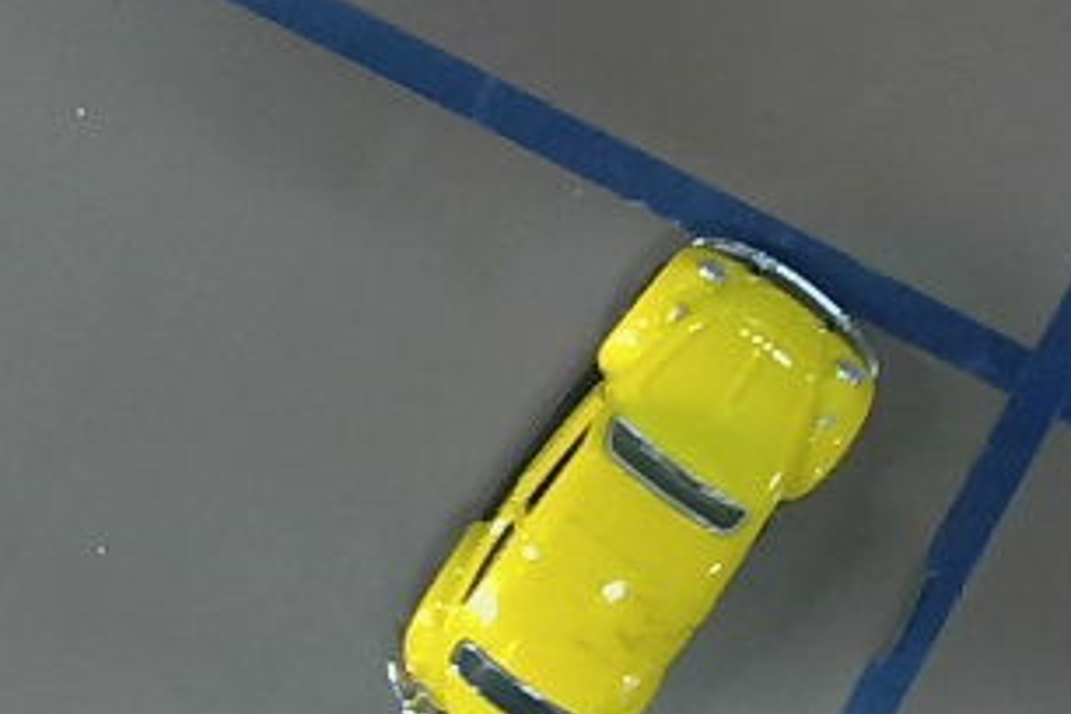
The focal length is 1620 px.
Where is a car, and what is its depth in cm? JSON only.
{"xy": [726, 397], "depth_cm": 26.5}
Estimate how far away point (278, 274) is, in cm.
28.6
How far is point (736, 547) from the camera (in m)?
0.269
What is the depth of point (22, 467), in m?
0.292
